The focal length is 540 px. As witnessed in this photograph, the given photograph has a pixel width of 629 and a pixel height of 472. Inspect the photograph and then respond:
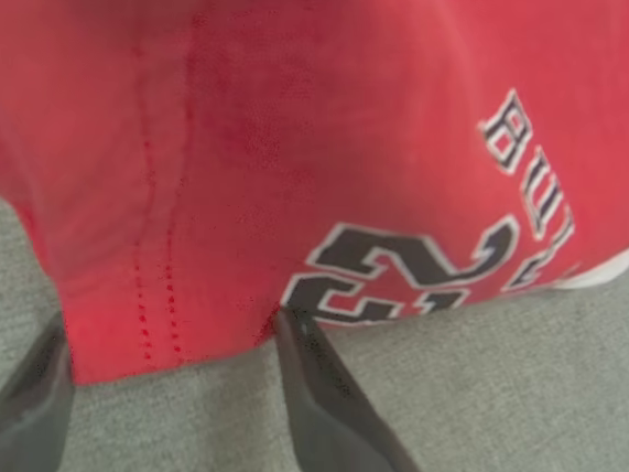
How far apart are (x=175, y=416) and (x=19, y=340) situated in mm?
32

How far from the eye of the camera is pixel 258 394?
0.108 metres

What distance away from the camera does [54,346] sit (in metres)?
0.080

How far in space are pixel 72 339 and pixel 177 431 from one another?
0.027m

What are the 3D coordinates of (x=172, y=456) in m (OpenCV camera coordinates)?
(-0.025, 0.040, 0.093)

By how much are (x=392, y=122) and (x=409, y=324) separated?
0.082 m

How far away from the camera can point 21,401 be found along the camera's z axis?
0.227 feet

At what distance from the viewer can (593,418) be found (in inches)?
6.72

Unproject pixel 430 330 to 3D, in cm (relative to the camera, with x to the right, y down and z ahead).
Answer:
(2.8, 2.4, 14.4)

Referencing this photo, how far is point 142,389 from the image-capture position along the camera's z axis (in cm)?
9.4

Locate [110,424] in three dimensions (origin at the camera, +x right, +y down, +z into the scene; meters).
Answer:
(-0.035, 0.033, 0.088)

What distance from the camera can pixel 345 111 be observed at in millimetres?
64

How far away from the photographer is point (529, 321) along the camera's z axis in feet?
0.557

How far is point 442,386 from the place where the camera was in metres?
0.140

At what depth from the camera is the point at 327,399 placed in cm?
8.1
